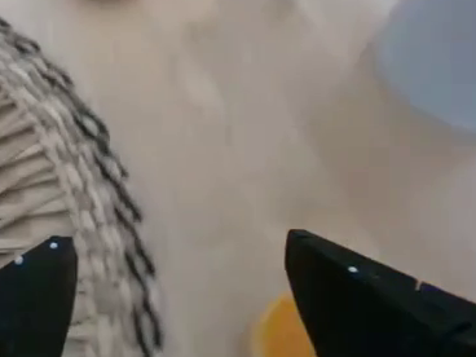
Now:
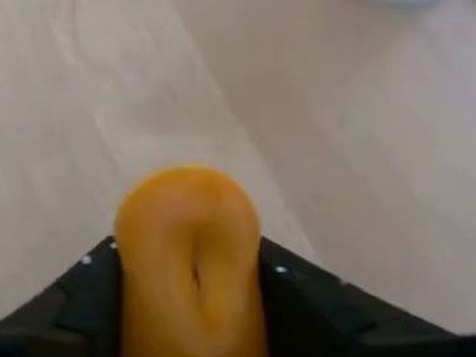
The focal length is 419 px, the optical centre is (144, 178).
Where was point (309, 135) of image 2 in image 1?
[415, 238]
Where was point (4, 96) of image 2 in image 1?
[187, 195]
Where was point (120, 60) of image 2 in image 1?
[267, 172]
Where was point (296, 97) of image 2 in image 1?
[403, 207]
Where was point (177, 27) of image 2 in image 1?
[307, 148]
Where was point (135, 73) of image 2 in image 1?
[279, 182]
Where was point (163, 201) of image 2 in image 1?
hidden
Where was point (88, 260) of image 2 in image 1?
on the gripper
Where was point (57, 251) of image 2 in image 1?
[235, 316]
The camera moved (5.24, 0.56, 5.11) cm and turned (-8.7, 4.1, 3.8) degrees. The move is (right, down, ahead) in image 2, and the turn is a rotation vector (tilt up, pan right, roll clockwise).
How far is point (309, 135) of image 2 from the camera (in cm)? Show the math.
Same point in image 1: (415, 238)
Lens distortion: small
Without the rotation = (415, 238) rotated by (8.7, -4.1, -3.8) degrees = (374, 157)
Disparity in x = 374 - 309 = 65 px
Pixels from centre = 374 - 144 = 230 px
Depth = (focal length * move right - pixels from centre * move ahead) / disparity = (419 * 5.24 - 230 * 5.11) / 65 = (2195.56 - 1175.3) / 65 = 1020.26 / 65 = 15.7 cm
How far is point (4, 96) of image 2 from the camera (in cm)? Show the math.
Same point in image 1: (187, 195)
Lens distortion: small
Without the rotation = (187, 195) rotated by (8.7, -4.1, -3.8) degrees = (156, 129)
Disparity in x = 156 - 4 = 152 px
Pixels from centre = 156 - 144 = 12 px
Depth = (focal length * move right - pixels from centre * move ahead) / disparity = (419 * 5.24 - 12 * 5.11) / 152 = (2195.56 - 61.32) / 152 = 2134.24 / 152 = 14.0 cm
